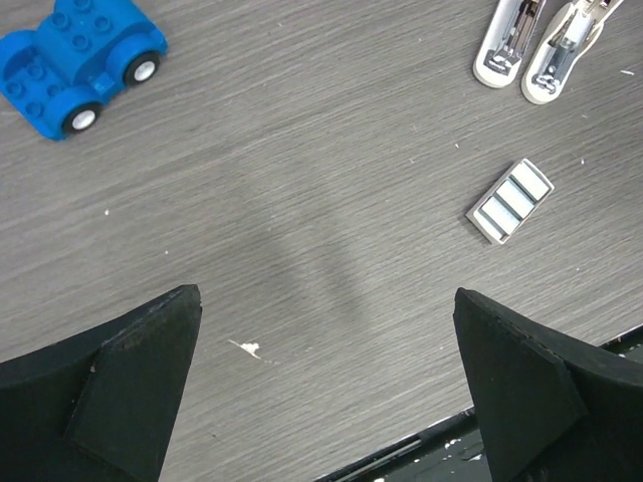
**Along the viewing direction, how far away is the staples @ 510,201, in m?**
0.288 m

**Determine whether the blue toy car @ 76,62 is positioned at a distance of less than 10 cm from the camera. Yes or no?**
no

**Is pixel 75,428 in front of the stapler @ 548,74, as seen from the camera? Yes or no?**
yes

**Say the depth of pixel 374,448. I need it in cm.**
29.0 cm

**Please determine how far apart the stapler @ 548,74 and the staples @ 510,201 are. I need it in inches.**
3.6 in

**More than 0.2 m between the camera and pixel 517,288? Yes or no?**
yes

